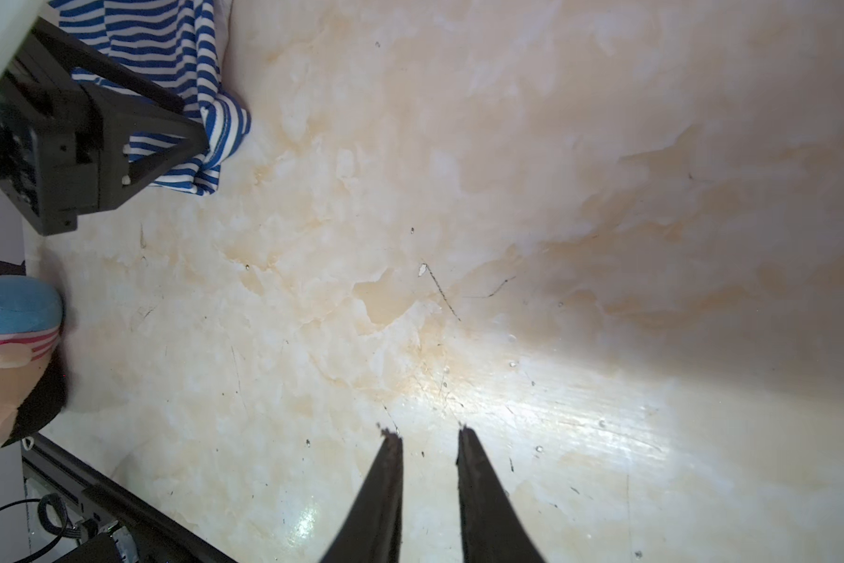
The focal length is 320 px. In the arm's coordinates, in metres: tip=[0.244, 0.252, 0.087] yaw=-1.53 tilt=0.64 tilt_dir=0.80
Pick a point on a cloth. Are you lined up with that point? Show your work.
Cloth: at (157, 37)
Where the gripper would land if it went straight down: (492, 373)
Error right in the picture ≈ -0.263 m
Error up in the picture ≈ 0.220 m
Picture right, in the arm's axes = (cos(yaw), sin(yaw)) = (cos(-1.53), sin(-1.53)) = (0.041, -0.999)
Picture up, in the arm's axes = (-sin(yaw), cos(yaw)) = (0.999, 0.041)
Move = error right · picture right + error up · picture up = -0.263 · (0.041, -0.999) + 0.220 · (0.999, 0.041) = (0.209, 0.272) m
Goal = tip + move = (0.244, 0.252) + (0.209, 0.272) = (0.453, 0.524) m
Length of the move = √(0.209² + 0.272²) = 0.343 m
Lined up (within 0.02 m)? 0.343 ≥ 0.02, so no
